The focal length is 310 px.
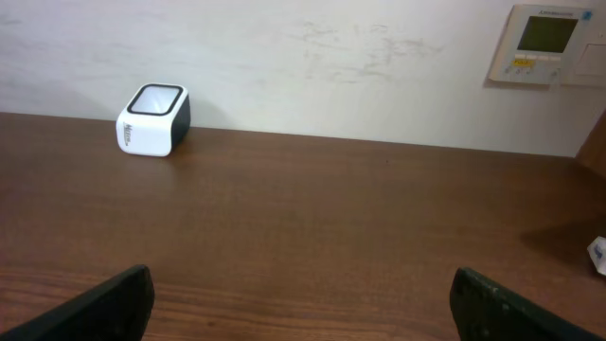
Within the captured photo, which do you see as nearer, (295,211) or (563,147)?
(295,211)

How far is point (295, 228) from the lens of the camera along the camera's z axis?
376mm

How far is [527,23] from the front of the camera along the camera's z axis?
1.662 feet

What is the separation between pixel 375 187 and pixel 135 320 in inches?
16.48

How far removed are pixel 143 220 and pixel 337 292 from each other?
24.3 centimetres

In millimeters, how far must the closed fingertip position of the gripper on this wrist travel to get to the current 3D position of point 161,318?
224

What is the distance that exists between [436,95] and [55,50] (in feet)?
2.34

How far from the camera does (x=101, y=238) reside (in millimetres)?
337

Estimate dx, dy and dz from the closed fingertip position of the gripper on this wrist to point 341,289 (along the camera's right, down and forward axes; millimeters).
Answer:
(41, 83, 207)

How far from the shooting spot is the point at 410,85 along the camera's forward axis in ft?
1.86

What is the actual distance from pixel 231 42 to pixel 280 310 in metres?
0.45

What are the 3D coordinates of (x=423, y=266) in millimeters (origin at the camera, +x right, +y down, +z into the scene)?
(136, 107, 337)

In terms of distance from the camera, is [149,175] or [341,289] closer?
[341,289]

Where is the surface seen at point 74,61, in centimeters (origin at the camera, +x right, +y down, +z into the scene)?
(-42.4, -20.3, 57.0)

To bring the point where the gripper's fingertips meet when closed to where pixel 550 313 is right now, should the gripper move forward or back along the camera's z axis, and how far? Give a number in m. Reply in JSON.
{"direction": "back", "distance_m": 0.029}

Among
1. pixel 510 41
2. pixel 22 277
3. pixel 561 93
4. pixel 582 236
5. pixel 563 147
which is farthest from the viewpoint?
pixel 563 147

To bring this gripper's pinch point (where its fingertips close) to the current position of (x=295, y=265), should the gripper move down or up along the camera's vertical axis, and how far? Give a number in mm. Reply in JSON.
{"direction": "down", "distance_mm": 67}

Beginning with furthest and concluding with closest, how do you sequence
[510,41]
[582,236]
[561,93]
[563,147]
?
[563,147]
[561,93]
[510,41]
[582,236]

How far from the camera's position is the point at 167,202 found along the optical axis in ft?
1.32

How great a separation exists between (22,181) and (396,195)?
52.7 centimetres

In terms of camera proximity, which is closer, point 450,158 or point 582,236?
point 582,236

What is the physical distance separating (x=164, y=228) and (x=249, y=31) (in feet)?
1.19

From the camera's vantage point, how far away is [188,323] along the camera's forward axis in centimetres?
25.9

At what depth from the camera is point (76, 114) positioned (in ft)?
2.04

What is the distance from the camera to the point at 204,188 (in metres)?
0.44

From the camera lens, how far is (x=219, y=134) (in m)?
0.60

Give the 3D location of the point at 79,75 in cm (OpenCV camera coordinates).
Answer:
(-42.4, -18.0, 58.3)
